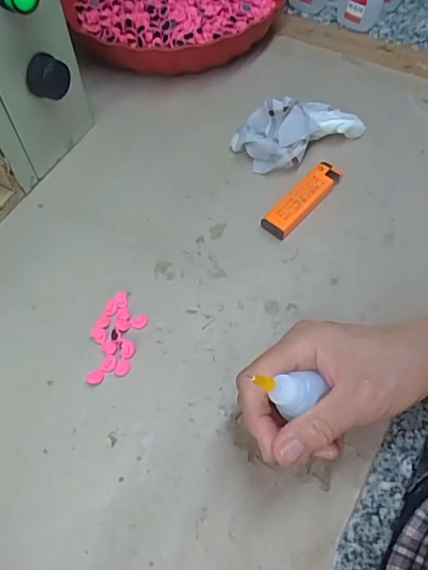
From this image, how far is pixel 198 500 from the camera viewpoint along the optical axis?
286mm

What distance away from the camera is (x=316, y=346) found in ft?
0.877

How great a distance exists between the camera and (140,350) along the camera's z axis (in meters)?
0.336

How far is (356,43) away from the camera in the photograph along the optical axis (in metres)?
0.527

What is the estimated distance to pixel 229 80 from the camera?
0.491m

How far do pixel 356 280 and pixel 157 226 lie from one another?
164 millimetres

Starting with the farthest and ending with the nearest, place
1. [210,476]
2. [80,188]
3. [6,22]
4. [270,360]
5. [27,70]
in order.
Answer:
[80,188] > [27,70] > [6,22] > [210,476] > [270,360]

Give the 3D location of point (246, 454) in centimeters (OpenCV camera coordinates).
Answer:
(2.0, 10.7, 30.4)

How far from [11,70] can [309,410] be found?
0.313 meters

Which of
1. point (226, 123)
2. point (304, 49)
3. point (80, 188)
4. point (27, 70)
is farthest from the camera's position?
point (304, 49)

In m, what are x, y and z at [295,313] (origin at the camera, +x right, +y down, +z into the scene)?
(0.060, 0.021, 0.356)

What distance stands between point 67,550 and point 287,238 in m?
0.263

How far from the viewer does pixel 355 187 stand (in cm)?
41.4

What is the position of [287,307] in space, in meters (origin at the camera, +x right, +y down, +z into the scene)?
(0.054, 0.017, 0.358)

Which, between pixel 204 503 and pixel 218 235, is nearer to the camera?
pixel 204 503

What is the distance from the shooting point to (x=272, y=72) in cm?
50.4

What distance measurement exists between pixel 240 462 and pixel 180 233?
0.598ft

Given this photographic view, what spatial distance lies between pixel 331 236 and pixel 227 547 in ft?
0.775

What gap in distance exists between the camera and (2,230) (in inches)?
15.82

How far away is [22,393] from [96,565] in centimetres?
12.1

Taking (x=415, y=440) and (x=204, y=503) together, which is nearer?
(x=204, y=503)

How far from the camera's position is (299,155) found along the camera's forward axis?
0.412 meters
